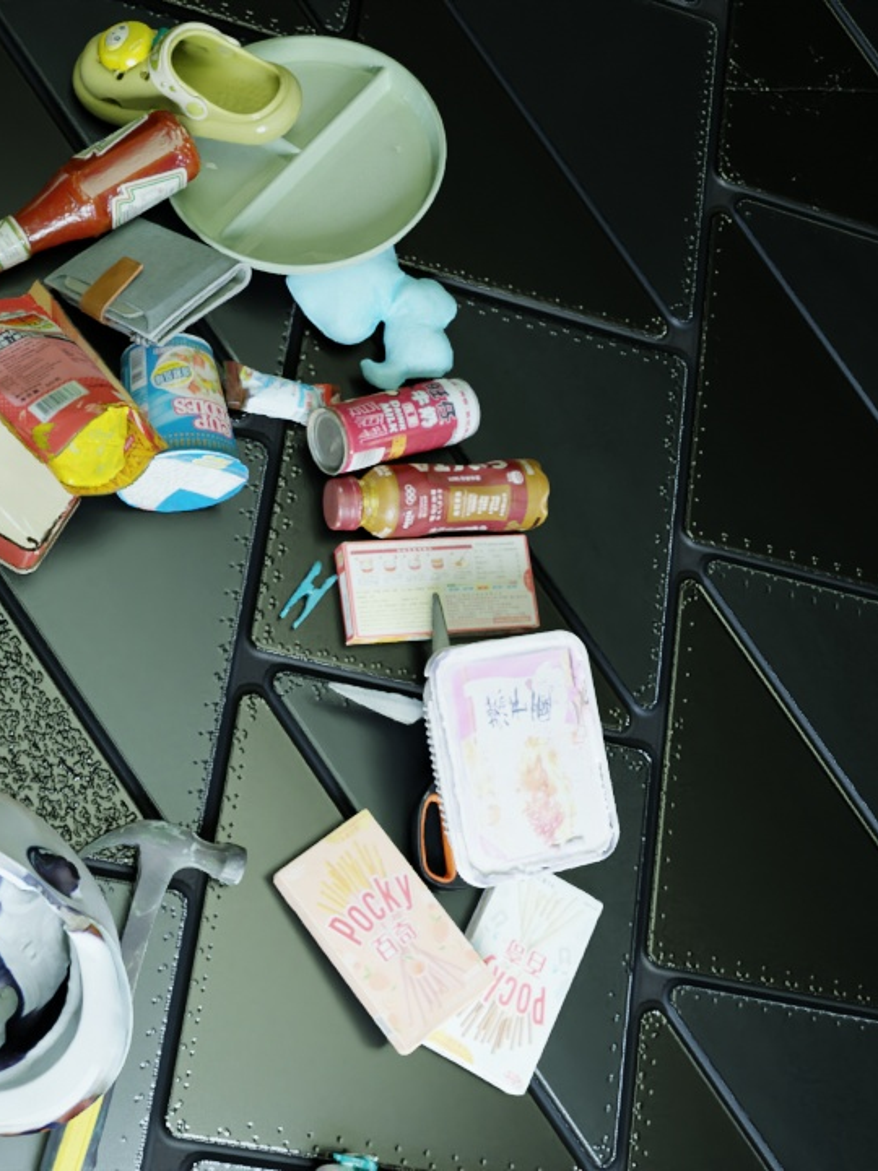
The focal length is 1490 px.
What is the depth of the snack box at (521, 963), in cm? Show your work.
Edges: (557, 875), (474, 1075)
Actual span ≈ 16.2 cm
Apparent span = sqrt((557 - 474)^2 + (1075 - 875)^2) = 217 px
Distance from the camera = focal length * actual span / apparent span = 1490 * 16.2 / 217 = 111.2 cm
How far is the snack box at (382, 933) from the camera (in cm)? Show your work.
Edges: (316, 841), (449, 1019)
Actual span ≈ 16.1 cm
Apparent span = sqrt((449 - 316)^2 + (1019 - 841)^2) = 222 px
Distance from the camera = focal length * actual span / apparent span = 1490 * 16.1 / 222 = 108.1 cm
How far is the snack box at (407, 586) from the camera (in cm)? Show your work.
Edges: (339, 594), (534, 581)
Actual span ≈ 15.3 cm
Apparent span = sqrt((534 - 339)^2 + (594 - 581)^2) = 195 px
Distance from the camera = focal length * actual span / apparent span = 1490 * 15.3 / 195 = 116.9 cm
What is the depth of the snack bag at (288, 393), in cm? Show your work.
Edges: (224, 373), (337, 400)
Actual span ≈ 9.1 cm
Apparent span = sqrt((337 - 224)^2 + (400 - 373)^2) = 116 px
Distance from the camera = focal length * actual span / apparent span = 1490 * 9.1 / 116 = 116.9 cm
